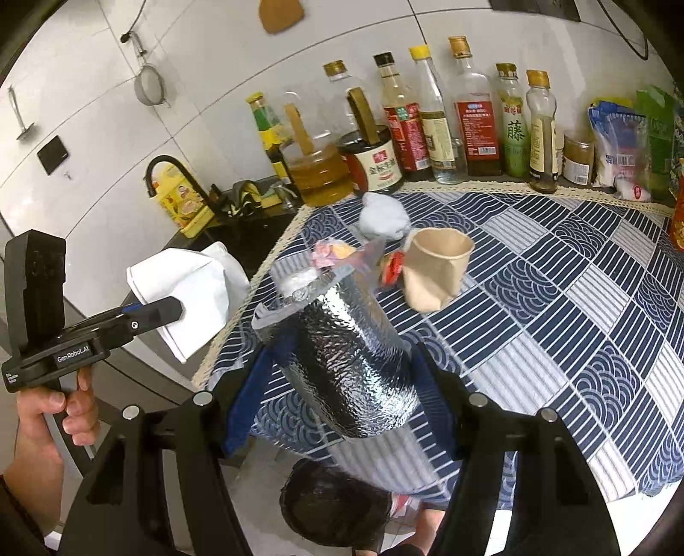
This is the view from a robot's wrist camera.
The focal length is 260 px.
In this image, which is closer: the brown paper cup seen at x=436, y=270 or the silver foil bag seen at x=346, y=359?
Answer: The silver foil bag
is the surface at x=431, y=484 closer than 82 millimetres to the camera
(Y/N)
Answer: N
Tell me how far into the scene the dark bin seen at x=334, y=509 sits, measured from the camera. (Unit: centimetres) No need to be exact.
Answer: ~48 centimetres
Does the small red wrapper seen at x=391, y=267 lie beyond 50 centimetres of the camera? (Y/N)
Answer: N
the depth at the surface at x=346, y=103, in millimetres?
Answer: ~375 millimetres
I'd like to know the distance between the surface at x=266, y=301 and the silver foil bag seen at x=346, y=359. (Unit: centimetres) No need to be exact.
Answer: ~31 centimetres
